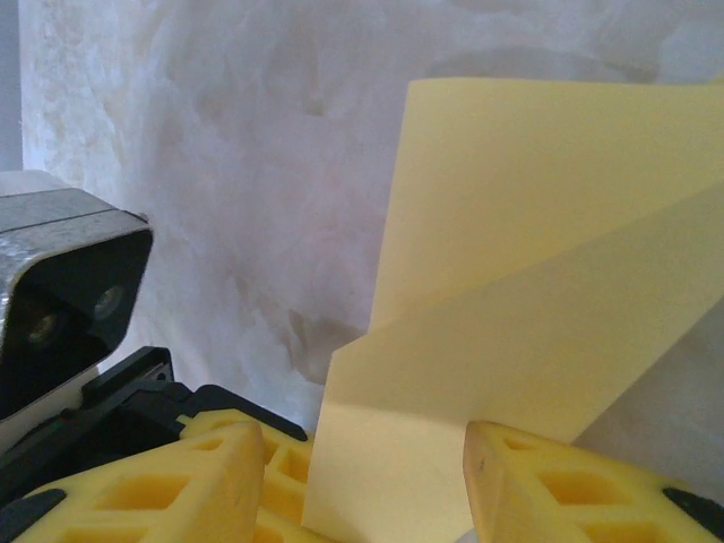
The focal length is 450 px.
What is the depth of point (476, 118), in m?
0.094
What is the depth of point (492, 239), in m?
0.091
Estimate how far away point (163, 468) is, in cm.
7.1
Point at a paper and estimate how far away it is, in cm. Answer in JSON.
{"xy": [554, 248], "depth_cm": 8.2}
